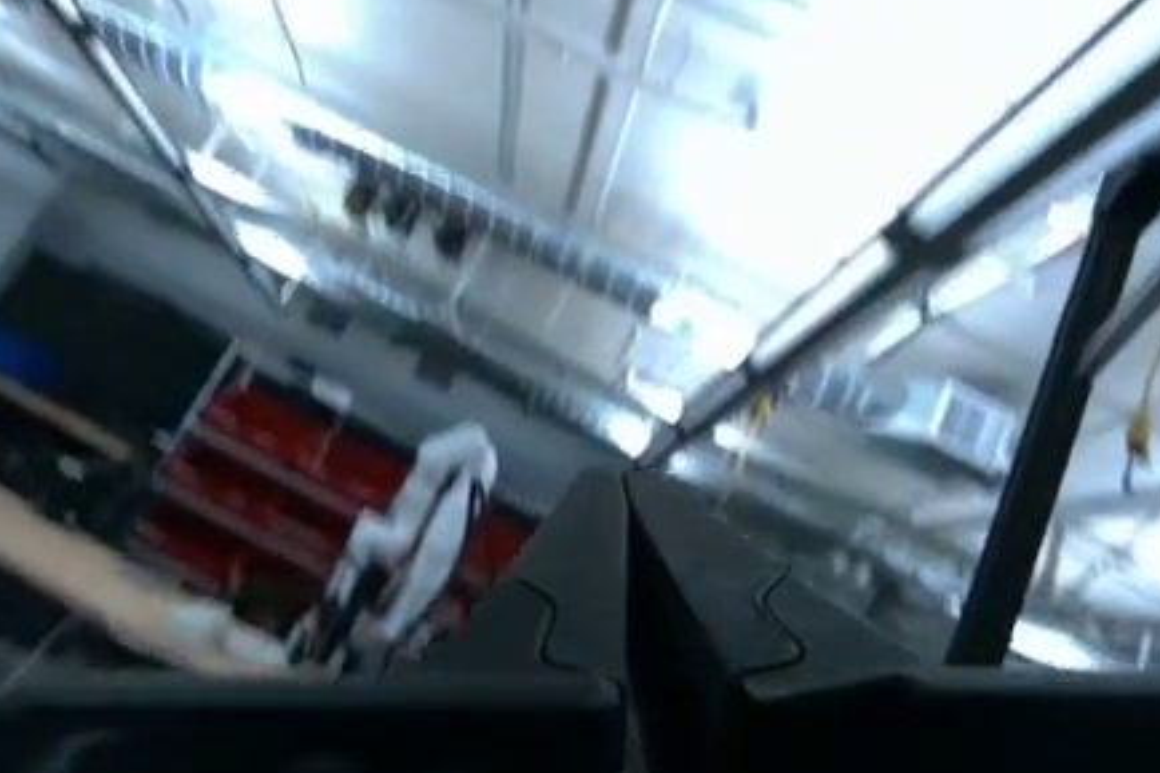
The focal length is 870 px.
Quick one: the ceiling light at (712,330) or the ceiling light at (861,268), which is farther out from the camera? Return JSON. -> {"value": "ceiling light at (712,330)"}
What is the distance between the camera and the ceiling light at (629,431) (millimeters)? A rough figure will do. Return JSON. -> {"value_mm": 4681}
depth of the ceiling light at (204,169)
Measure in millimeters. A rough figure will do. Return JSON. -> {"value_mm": 4577}
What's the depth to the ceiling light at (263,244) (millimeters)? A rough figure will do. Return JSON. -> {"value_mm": 4825}
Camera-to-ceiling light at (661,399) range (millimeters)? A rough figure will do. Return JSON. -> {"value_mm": 4691}
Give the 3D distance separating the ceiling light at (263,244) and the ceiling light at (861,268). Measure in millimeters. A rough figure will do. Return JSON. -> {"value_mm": 3495}
